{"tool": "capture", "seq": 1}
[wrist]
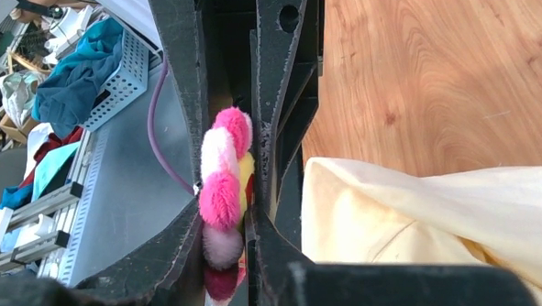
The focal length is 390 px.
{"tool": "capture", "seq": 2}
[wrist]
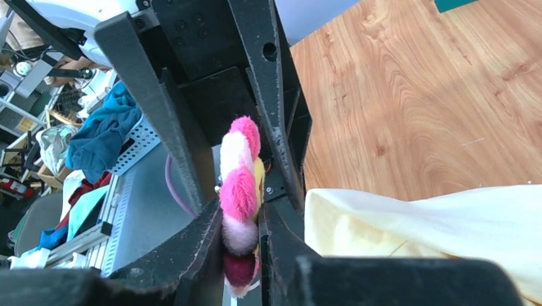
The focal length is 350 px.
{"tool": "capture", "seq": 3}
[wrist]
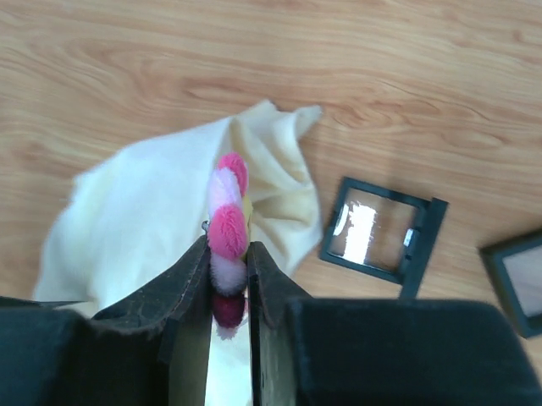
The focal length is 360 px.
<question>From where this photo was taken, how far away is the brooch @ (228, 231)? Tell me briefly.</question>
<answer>Looks like 113 millimeters.</answer>
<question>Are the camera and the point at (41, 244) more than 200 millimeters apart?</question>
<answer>Yes</answer>
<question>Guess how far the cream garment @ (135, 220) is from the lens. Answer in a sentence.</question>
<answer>The depth is 225 millimeters.</answer>
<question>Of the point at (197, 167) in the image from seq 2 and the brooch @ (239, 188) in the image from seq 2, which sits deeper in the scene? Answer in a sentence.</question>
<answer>That's the point at (197, 167) in the image from seq 2.</answer>
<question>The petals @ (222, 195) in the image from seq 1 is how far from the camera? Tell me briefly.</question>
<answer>Maybe 110 millimeters.</answer>
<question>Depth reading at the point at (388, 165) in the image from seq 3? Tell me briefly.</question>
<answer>Depth: 298 millimeters.</answer>
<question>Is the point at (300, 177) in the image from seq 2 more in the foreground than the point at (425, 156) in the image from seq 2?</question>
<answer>Yes</answer>
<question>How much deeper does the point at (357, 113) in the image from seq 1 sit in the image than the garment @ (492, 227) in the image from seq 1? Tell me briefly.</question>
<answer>260 millimeters, approximately.</answer>
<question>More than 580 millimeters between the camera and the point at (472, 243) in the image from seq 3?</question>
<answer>No</answer>
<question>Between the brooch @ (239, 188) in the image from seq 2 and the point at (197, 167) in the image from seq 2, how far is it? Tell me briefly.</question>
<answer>Looks like 76 millimeters.</answer>
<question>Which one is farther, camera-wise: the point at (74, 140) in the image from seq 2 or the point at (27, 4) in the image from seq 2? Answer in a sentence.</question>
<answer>It would be the point at (74, 140) in the image from seq 2.</answer>
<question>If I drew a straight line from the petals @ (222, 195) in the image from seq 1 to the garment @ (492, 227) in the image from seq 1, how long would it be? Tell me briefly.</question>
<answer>Straight line: 186 millimeters.</answer>
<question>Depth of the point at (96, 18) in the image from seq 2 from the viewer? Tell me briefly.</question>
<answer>357 millimeters or so.</answer>
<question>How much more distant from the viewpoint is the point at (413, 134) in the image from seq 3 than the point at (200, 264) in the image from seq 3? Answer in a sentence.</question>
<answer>Depth difference is 183 millimeters.</answer>
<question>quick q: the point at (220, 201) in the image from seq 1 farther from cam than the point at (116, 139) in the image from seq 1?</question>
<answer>No</answer>
